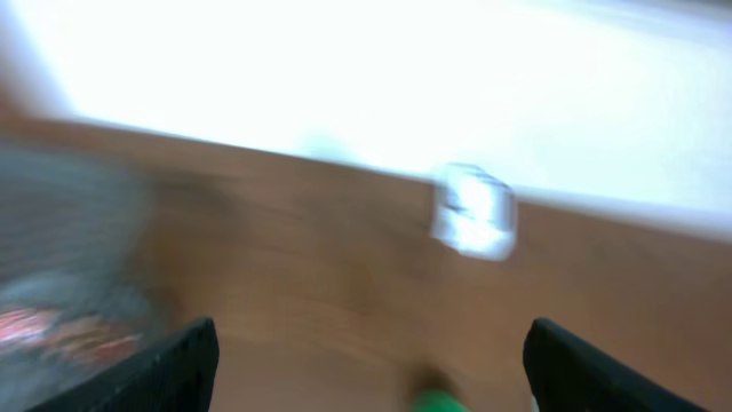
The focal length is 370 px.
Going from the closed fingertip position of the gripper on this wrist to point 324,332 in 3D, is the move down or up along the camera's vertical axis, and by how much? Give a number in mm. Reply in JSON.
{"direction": "down", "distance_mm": 151}

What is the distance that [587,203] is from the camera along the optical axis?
2.369 ft

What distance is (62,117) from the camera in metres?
0.719

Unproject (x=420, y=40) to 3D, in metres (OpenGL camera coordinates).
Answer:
(0.071, 0.230, -0.513)

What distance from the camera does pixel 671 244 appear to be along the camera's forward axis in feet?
2.406

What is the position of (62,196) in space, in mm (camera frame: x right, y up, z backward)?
(-514, 17, -616)

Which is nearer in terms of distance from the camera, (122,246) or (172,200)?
(122,246)

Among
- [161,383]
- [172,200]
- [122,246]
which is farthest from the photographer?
[172,200]

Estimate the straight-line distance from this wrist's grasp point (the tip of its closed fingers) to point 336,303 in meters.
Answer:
0.493

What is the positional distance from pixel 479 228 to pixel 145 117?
646 mm

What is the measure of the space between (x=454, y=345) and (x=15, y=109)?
91.2 cm

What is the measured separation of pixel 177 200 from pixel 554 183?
68.1 cm

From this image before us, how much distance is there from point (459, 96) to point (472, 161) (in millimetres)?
144

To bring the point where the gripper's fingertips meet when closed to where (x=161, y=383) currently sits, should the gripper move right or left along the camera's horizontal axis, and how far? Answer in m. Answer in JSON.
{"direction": "left", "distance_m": 0.041}

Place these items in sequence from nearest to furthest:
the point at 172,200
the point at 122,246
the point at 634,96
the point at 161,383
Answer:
the point at 161,383, the point at 634,96, the point at 122,246, the point at 172,200

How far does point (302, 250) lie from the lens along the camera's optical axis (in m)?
0.619

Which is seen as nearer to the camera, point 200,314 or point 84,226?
point 200,314

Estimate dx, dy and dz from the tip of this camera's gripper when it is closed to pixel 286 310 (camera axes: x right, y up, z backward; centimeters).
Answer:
(-12.2, -12.2, -46.1)

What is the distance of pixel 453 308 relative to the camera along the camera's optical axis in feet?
1.945

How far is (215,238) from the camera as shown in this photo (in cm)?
61.0

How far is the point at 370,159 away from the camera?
2.318ft

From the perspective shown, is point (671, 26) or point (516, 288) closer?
point (671, 26)

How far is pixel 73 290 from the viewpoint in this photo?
493mm

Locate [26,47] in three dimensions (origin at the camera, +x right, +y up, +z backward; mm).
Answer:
(-569, 265, -613)

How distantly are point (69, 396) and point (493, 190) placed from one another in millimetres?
635

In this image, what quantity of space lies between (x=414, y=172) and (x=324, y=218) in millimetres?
196

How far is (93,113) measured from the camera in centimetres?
71.2
